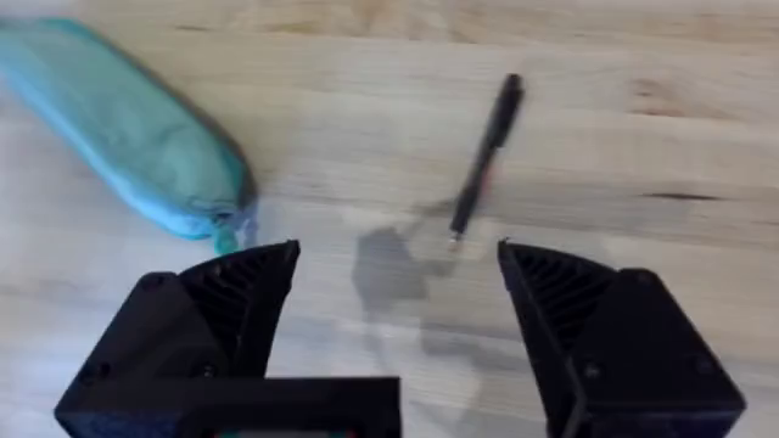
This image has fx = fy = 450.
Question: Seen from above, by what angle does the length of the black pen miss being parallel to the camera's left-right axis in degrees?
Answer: 69

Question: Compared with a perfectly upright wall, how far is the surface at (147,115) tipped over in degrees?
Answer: 32

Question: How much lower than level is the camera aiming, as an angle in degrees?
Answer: 83

